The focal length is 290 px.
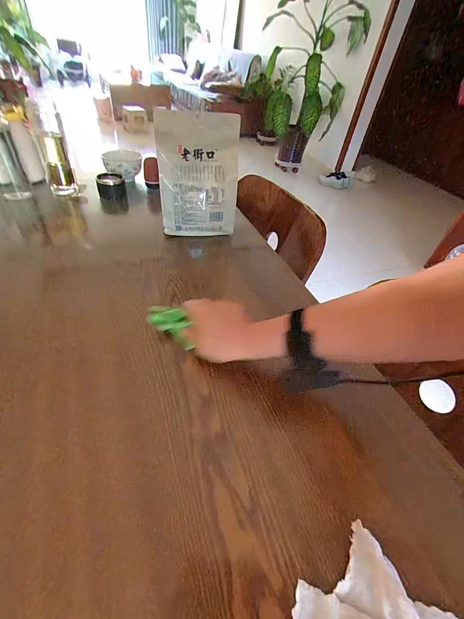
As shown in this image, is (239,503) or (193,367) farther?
(193,367)

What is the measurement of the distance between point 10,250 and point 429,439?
106.1 cm

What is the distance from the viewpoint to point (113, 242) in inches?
36.88

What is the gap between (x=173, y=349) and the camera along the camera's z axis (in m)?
0.441

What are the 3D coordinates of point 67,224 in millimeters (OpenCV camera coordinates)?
(-505, -259, 878)

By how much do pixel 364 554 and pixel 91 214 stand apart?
950 mm

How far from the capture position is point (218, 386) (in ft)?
1.342

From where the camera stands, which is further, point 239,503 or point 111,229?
point 111,229

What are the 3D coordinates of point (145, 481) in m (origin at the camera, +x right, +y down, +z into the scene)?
(-0.100, 0.200, 0.332)

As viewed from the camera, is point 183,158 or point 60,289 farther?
point 60,289

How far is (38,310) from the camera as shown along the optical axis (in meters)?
0.957

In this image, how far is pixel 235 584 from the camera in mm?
269

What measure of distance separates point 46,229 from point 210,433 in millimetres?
806

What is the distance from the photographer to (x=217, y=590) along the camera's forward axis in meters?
0.267

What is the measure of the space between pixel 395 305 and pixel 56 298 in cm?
101.8

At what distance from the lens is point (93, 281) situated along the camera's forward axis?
101.0 centimetres

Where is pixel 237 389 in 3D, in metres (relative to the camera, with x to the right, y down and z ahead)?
(0.007, 0.114, 0.410)

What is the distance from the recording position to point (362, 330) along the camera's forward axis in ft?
1.016

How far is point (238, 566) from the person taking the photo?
0.914 feet

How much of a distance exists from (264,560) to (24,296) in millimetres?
984

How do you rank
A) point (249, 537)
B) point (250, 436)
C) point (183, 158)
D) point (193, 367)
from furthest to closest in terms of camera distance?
point (183, 158), point (193, 367), point (250, 436), point (249, 537)

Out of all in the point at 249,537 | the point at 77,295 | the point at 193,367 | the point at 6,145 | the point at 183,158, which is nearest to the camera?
the point at 249,537
